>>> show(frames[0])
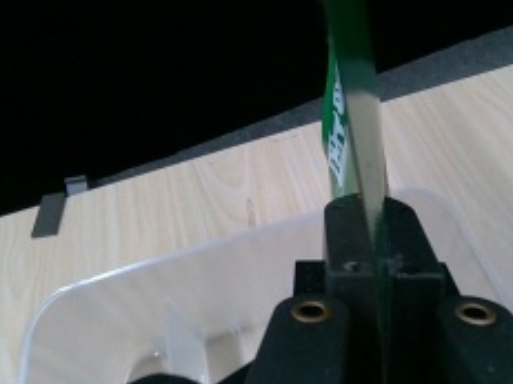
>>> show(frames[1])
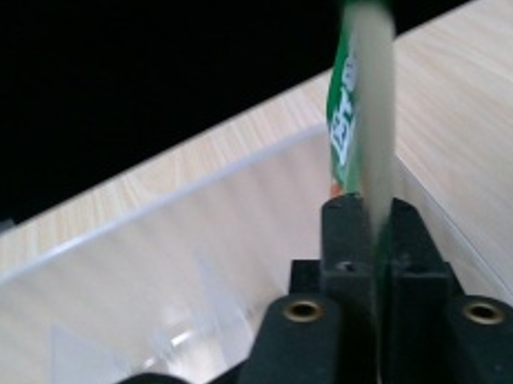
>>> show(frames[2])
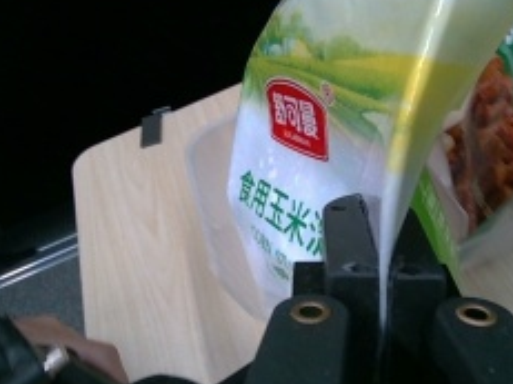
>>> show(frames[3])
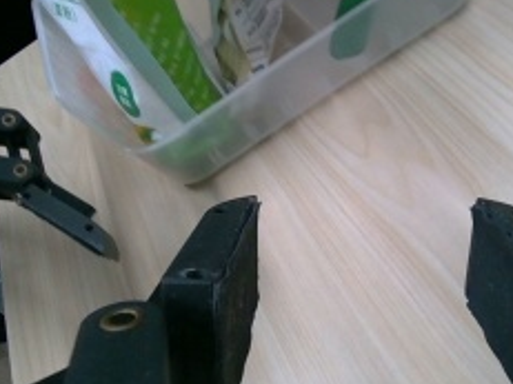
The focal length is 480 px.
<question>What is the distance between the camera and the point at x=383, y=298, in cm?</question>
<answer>about 21.5 centimetres</answer>
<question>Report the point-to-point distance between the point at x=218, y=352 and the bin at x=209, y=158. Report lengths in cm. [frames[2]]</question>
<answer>about 13.5 centimetres</answer>
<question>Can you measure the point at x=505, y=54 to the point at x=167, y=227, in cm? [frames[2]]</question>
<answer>about 29.5 centimetres</answer>
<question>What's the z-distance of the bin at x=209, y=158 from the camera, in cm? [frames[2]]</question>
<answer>about 34.8 centimetres</answer>
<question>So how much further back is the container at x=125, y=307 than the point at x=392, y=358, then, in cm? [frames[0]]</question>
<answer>about 22.1 centimetres</answer>
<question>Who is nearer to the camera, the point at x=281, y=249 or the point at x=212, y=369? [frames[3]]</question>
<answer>the point at x=212, y=369</answer>
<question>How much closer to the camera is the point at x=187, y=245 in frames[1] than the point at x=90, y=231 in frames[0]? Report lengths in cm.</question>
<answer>18.2 centimetres</answer>
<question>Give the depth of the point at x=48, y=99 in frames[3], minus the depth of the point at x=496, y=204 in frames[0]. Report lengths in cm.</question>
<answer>8.2 centimetres</answer>
